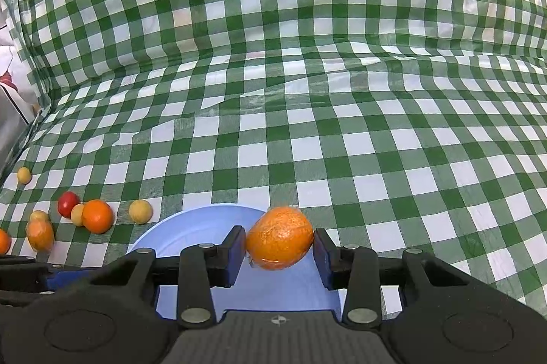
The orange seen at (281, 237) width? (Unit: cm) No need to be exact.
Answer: ~3 centimeters
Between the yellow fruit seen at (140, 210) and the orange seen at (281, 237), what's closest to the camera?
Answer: the orange
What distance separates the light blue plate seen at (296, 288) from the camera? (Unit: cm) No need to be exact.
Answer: ~22 centimeters
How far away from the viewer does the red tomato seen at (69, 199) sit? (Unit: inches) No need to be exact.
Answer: ~11 inches
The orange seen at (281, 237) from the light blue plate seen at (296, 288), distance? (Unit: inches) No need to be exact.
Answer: ~4 inches
